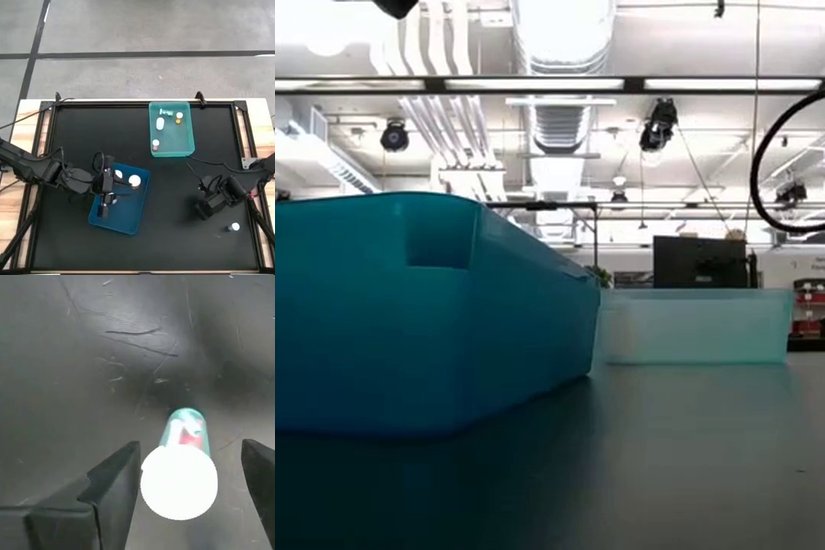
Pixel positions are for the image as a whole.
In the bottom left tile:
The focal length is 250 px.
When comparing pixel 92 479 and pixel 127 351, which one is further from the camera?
pixel 127 351

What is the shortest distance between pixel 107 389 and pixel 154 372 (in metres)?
0.031

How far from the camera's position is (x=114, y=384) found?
0.502ft

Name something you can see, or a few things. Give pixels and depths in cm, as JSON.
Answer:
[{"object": "small white-capped medicine bottle", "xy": [179, 475], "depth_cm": 9.2}]

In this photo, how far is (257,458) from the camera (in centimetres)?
8.4

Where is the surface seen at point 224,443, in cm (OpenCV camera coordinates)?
(5.3, 1.9, 14.3)

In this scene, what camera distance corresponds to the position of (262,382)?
0.127 m

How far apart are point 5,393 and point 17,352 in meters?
0.030

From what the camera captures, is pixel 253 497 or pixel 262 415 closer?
pixel 253 497

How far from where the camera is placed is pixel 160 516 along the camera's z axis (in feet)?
0.562

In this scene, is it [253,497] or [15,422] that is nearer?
[253,497]

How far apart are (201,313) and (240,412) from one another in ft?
0.191

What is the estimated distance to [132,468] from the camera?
90mm

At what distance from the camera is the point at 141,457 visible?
16.2 cm

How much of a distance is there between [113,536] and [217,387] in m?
0.095

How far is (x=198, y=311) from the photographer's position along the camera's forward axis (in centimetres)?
12.7

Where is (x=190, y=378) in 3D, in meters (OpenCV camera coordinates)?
(0.030, -0.019, 0.138)

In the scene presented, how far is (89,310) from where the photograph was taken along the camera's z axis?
14.4 centimetres
